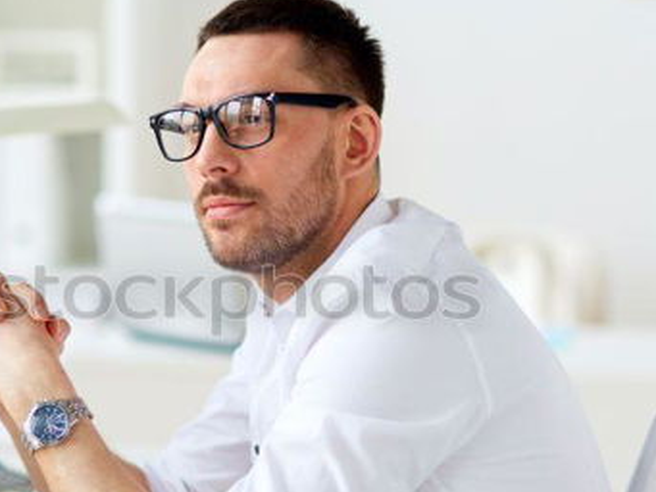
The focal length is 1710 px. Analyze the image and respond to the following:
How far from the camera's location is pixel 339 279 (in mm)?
1742

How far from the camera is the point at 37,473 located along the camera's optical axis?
1976 millimetres

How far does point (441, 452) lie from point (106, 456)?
33 centimetres

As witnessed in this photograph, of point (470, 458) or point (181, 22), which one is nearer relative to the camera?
point (470, 458)

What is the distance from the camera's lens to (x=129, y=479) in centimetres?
166

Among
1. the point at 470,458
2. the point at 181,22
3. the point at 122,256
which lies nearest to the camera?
the point at 470,458

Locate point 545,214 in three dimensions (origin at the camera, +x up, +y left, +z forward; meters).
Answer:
(0.08, -0.55, 4.40)

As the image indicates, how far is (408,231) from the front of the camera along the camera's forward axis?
180cm

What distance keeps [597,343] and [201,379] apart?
2.95 ft

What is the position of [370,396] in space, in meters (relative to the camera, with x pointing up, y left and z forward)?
(-0.14, -0.04, 1.63)

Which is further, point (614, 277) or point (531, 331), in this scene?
point (614, 277)

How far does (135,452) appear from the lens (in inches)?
100

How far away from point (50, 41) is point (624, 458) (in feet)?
5.93

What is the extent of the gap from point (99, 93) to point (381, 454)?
9.02 ft

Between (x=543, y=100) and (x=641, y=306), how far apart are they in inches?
22.6

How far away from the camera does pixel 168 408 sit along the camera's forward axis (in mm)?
3486

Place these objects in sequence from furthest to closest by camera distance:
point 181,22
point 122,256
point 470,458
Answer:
point 181,22, point 122,256, point 470,458

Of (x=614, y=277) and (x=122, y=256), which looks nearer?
(x=122, y=256)

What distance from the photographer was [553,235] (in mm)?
4270

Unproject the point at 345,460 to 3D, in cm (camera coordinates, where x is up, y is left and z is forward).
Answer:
(-20, -2, 160)

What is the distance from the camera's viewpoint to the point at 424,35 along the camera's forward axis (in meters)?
4.36

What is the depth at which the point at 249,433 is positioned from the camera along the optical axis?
2118 mm

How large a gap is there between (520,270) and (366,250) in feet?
7.74
